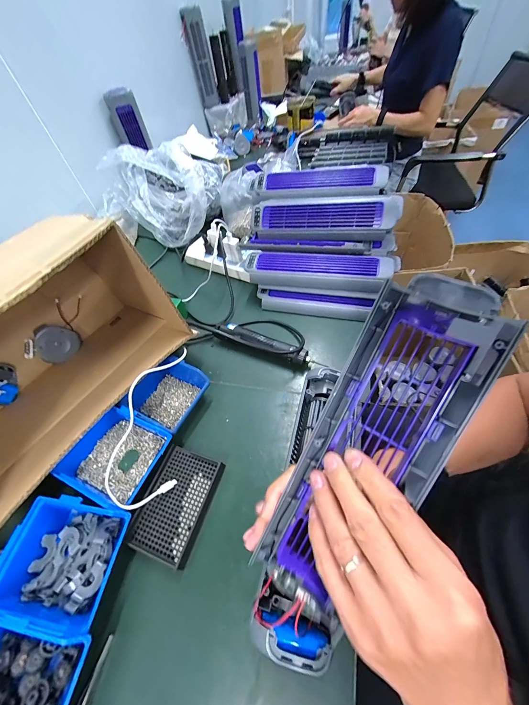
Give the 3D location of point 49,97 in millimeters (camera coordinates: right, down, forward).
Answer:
(-1408, -1668, 1747)

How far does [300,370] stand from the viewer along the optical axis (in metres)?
0.505

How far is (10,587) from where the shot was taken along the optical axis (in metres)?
0.330

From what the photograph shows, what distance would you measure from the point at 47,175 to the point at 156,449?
0.796 metres

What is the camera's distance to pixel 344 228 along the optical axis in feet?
1.835

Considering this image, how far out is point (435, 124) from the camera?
5.217 feet

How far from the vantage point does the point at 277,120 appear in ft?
4.373

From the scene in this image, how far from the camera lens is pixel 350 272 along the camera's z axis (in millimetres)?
543

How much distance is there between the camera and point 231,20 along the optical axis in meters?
1.178

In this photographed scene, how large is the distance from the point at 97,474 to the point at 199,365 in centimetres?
24.2

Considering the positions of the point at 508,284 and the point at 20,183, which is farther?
the point at 508,284

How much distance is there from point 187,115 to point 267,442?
5.632 feet

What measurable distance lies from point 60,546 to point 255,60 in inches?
72.01

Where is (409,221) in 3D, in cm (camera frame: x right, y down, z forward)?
(75.7, -68.7, 139.6)

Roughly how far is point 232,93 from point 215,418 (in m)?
1.693

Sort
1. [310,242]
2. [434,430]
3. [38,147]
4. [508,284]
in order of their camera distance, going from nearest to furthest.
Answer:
1. [434,430]
2. [310,242]
3. [38,147]
4. [508,284]

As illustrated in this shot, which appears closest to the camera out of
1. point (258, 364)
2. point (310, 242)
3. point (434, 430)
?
point (434, 430)

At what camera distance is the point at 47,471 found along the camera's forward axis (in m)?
0.370

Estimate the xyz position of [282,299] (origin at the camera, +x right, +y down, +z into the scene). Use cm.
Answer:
(4.1, -11.7, 59.2)

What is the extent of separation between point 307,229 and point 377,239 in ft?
0.485

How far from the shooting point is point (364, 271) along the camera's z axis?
1.763 feet

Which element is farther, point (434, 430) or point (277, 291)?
point (277, 291)

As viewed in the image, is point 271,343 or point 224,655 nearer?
point 224,655
